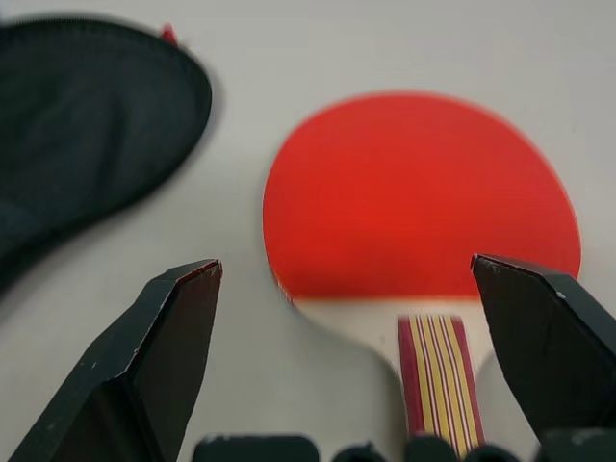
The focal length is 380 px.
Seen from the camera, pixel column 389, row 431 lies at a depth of 14.7cm.
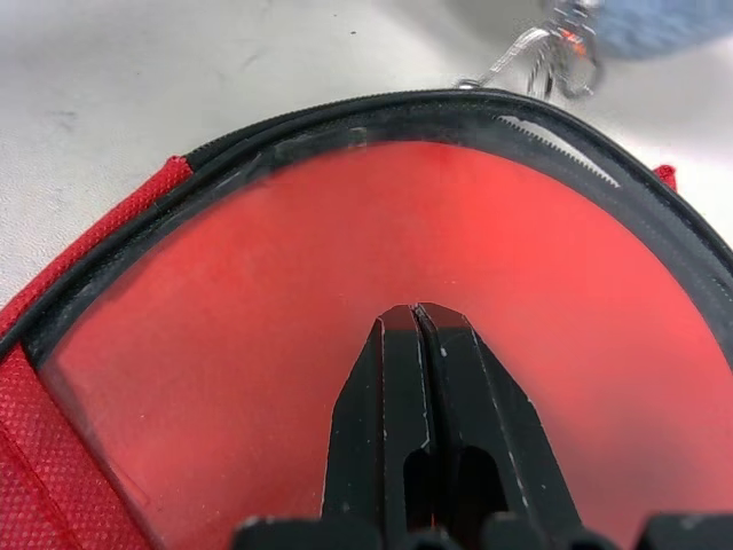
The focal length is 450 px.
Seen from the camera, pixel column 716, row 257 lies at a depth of 13.2cm.
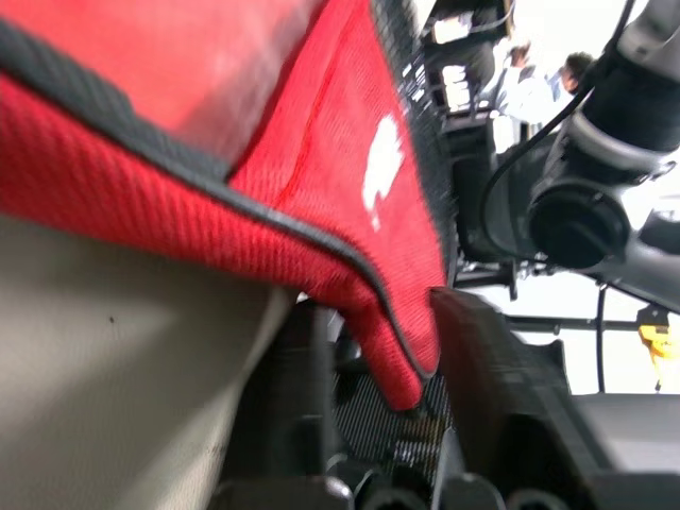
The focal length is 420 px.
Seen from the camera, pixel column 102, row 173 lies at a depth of 5.8cm.
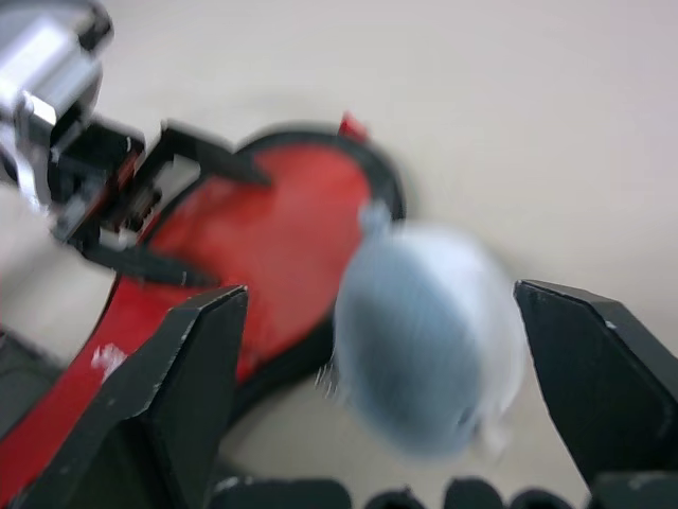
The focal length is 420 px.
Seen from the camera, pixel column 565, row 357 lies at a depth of 8.2cm.
